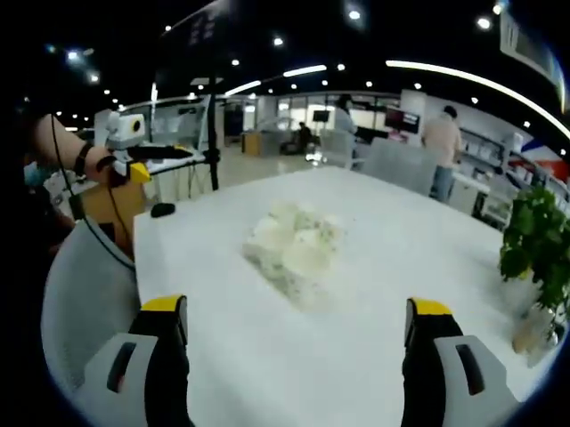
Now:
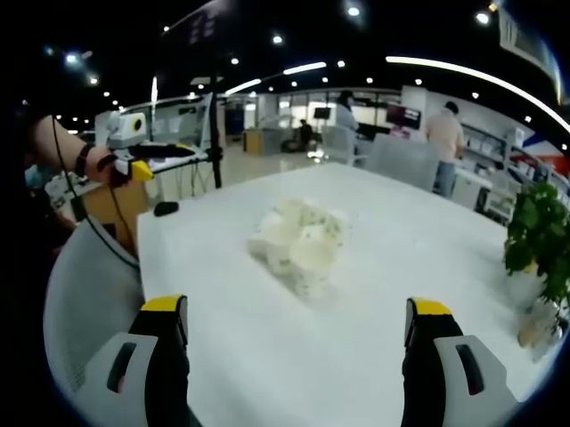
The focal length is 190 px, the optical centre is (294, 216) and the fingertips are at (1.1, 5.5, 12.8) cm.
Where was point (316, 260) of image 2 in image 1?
[309, 265]
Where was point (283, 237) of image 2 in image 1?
[277, 242]
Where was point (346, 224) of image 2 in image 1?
[340, 229]
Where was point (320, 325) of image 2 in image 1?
[312, 329]
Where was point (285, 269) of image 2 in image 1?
[278, 274]
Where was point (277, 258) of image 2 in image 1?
[270, 262]
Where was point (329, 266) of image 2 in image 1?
[323, 271]
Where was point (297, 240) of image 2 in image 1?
[291, 245]
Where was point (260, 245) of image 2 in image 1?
[254, 249]
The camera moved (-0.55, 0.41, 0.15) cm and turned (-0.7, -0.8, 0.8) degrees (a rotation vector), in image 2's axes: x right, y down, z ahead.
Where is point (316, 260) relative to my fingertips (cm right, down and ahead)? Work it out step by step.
Same point in image 1: (309, 265)
Lens distortion: small
Without the rotation = (309, 265) rotated by (0.7, 0.8, -0.8) degrees = (312, 262)
Parallax in x = 312 - 316 = -4 px, too small to triangulate
Estimated depth ≈ 26.6 cm
Right of the camera ≈ 3.2 cm
Down from the camera ≈ 6.3 cm
From the fingertips = (right, down, depth) - fingertips = (3.2, 6.3, 26.6) - (1.1, 5.5, 12.8) = (2.1, 0.8, 13.8) cm
If I closed now, would that point be between the fingertips? no
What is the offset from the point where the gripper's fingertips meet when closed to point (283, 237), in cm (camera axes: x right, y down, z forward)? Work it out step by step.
Same point in image 1: (277, 242)
Lens distortion: small
Without the rotation = (277, 242) rotated by (0.7, 0.8, -0.8) degrees = (280, 240)
Parallax in x = 280 - 283 = -3 px, too small to triangulate
Estimated depth ≈ 31.9 cm
Right of the camera ≈ -1.8 cm
Down from the camera ≈ 3.7 cm
From the fingertips = (right, down, depth) - fingertips = (-1.8, 3.7, 31.9) - (1.1, 5.5, 12.8) = (-2.9, -1.8, 19.1) cm
If I closed now, would that point be between the fingertips? no
